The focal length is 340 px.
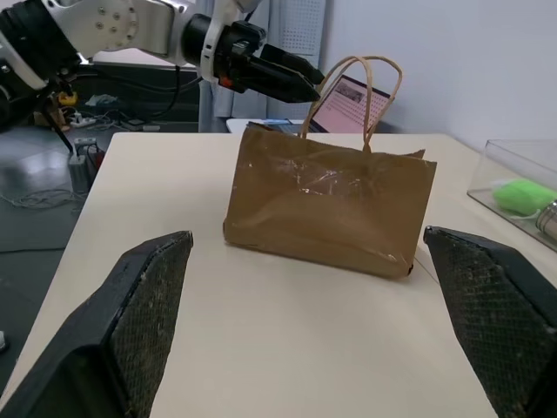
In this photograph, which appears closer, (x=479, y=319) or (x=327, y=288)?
(x=479, y=319)

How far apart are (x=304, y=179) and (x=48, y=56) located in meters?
0.26

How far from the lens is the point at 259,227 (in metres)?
0.37

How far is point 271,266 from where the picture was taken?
0.36 metres

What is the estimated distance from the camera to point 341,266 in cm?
37.0

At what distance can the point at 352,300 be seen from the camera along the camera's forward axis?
0.33 m

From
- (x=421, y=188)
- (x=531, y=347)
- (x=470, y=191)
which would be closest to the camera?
(x=531, y=347)

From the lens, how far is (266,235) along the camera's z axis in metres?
0.37

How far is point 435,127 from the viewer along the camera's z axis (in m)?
0.86

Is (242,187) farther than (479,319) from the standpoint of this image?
Yes

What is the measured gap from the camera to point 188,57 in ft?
1.11

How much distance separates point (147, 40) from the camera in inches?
13.09

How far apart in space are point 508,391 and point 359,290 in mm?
283

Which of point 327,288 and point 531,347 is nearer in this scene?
point 531,347

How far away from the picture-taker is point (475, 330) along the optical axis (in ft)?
0.25

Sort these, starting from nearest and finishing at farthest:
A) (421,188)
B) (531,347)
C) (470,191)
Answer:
(531,347) < (421,188) < (470,191)

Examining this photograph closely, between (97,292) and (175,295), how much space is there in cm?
2.4

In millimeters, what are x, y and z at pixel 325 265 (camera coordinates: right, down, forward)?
(55, 61, 374)

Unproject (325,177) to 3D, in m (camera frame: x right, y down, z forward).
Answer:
(0.052, -0.033, 0.356)

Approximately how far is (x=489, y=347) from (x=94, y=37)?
0.37 metres

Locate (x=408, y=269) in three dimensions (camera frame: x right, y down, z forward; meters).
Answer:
(0.136, 0.061, 0.348)

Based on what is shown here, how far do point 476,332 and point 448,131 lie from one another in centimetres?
86.7

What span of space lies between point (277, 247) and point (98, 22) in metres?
0.27
